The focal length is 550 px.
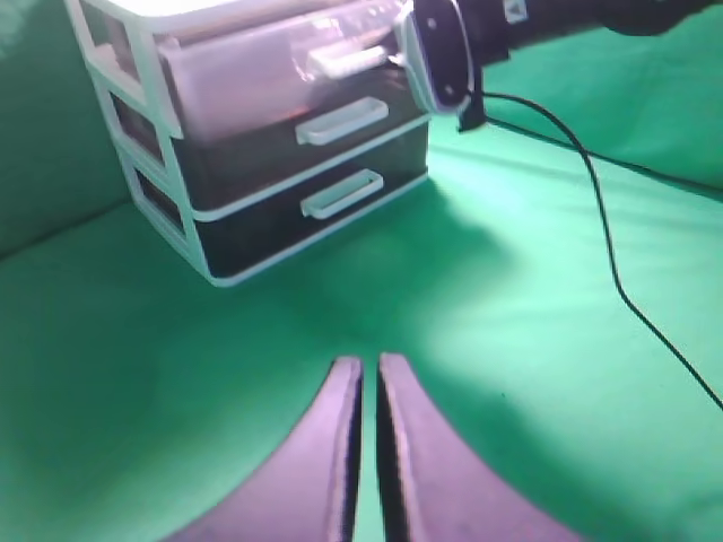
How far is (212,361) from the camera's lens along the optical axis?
546mm

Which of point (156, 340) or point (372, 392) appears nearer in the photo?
point (372, 392)

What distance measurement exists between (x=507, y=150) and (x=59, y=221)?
24.37 inches

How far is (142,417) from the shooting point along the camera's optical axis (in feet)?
1.639

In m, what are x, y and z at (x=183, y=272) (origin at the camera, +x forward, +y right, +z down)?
(0.648, -0.207, 0.024)

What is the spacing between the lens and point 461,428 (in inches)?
18.91

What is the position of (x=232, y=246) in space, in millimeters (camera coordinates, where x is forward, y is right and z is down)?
(603, -140, -6)

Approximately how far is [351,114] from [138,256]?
0.308 m

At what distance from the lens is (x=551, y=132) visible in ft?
2.743

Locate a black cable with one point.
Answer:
(609, 247)

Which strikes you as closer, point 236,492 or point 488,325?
point 236,492

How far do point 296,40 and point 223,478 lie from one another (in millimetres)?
392

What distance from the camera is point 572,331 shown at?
560 millimetres

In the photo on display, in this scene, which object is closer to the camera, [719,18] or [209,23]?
[209,23]

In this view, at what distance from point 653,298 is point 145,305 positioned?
1.783ft

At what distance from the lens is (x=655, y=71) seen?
0.684m

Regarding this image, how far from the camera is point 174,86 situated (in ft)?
1.552

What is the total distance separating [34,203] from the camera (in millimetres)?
662
